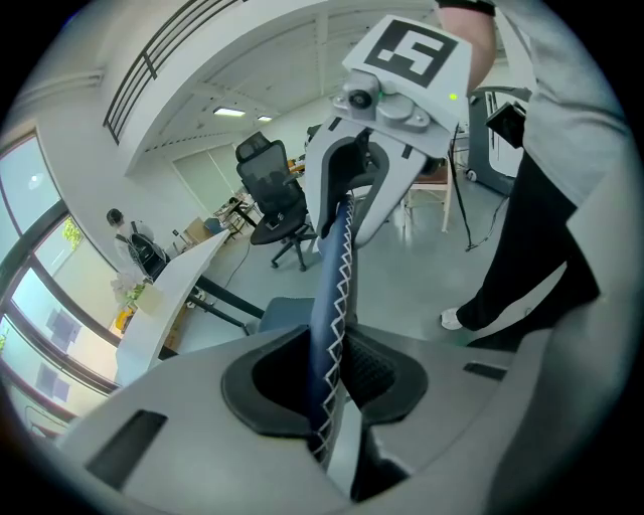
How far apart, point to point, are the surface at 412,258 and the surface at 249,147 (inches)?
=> 66.2 in
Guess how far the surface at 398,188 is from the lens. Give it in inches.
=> Somewhere near 4.1 in.
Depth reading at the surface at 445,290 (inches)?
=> Somewhere near 30.2 in.
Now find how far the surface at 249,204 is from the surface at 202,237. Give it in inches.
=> Close to 72.6 in.
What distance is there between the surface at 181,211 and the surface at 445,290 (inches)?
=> About 177.7 in, straight-line.
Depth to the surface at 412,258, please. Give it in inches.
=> I'd say 40.4 in.
